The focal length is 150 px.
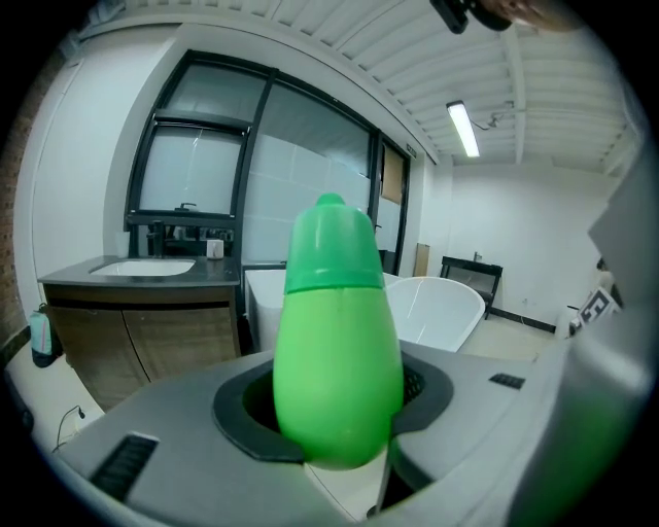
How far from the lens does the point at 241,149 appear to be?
39.73 inches

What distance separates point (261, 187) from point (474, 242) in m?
3.372

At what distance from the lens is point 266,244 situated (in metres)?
1.371

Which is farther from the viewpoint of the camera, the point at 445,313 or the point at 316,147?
the point at 316,147

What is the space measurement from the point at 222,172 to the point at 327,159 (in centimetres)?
108.4

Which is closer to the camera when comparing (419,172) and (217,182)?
(217,182)

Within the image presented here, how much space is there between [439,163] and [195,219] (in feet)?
12.750

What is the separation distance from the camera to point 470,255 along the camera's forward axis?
7.503ft

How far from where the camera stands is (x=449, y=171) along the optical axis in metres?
2.316

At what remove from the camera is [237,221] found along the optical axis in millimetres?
1121

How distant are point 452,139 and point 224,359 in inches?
146.78

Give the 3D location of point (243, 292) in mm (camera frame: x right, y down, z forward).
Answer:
(-794, 272, 1290)

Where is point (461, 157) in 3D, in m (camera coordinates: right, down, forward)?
(2.576, -2.076, 2.162)

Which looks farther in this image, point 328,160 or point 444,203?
point 444,203

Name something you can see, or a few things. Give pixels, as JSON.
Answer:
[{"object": "bottle", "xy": [335, 341]}]

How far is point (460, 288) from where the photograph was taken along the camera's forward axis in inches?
39.68

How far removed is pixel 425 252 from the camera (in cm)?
260.3

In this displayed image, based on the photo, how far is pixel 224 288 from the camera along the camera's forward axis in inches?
15.96
